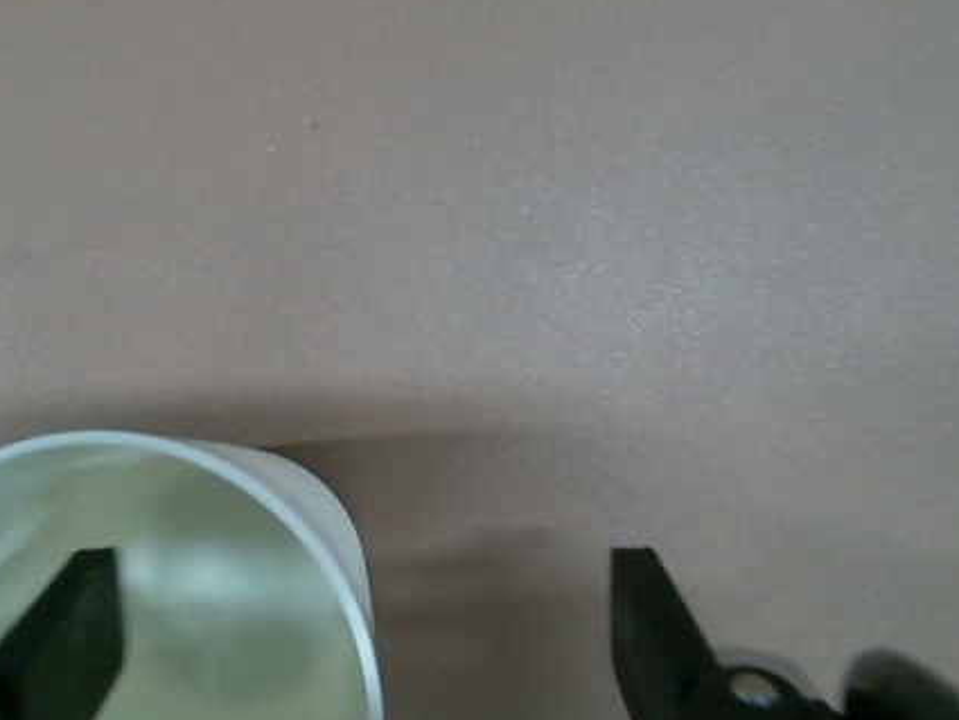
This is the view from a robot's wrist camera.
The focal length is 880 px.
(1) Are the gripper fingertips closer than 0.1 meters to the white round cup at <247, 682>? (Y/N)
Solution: Y
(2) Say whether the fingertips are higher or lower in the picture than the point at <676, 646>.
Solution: higher
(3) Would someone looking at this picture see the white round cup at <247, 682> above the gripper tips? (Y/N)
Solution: N
